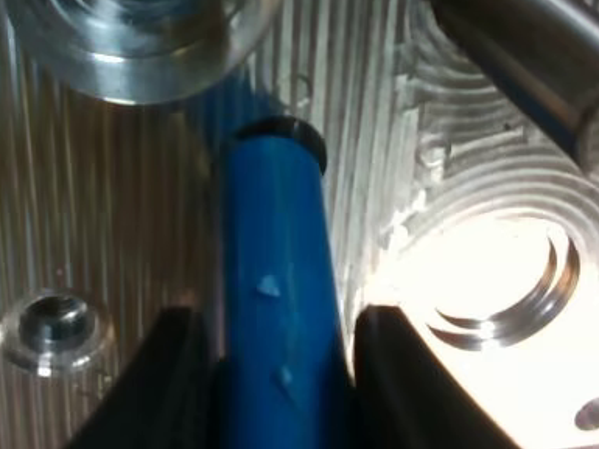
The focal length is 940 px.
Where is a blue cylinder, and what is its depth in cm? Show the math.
Pixel: (287, 382)
Endpoints: (224, 289), (335, 289)
Span in the image = 335 − 224 = 111 px
Actual span ≈ 1.3 cm
Depth = focal length × actual span / span in the image = 940 × 1.3 / 111 = 11.0 cm
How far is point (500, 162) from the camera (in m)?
0.17
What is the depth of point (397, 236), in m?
0.17
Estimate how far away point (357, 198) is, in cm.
16.4
